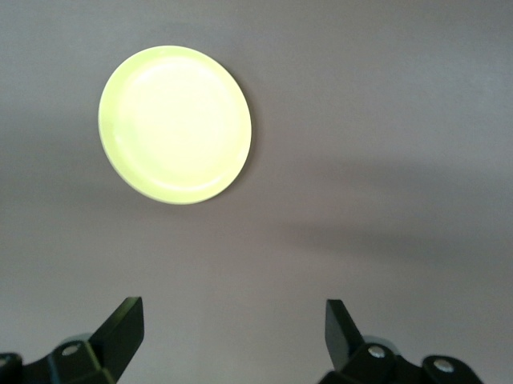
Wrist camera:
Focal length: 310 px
width (the yellow plate) - 18.4 centimeters
the yellow plate camera range - 37.9 centimeters
